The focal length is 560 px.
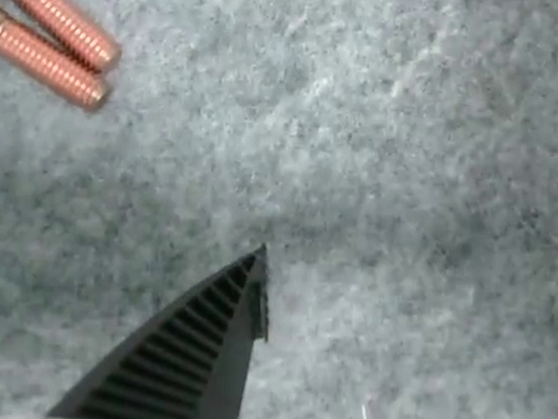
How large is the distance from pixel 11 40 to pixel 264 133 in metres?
0.066

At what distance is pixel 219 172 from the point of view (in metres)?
0.148

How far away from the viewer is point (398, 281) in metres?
0.149

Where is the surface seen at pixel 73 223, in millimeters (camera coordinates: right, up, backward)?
(-52, -3, -146)

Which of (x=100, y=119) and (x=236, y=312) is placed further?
(x=100, y=119)

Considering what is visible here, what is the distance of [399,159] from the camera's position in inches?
5.93

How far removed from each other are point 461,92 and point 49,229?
115 millimetres

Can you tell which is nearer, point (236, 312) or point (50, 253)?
point (236, 312)

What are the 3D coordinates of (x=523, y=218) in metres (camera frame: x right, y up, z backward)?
(0.067, -0.002, -0.152)

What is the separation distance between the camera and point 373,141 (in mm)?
150

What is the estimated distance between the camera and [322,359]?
0.148m

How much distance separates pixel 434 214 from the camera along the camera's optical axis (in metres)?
0.151

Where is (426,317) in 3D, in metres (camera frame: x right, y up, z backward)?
(0.039, -0.029, -0.149)

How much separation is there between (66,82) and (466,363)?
0.125 metres

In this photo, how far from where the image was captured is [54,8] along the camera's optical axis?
14.0cm

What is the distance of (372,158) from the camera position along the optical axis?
0.493ft

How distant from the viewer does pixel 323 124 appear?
0.491ft

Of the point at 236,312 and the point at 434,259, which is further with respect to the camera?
the point at 434,259

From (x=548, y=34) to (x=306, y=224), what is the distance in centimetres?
8.8

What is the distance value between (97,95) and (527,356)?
0.131 metres
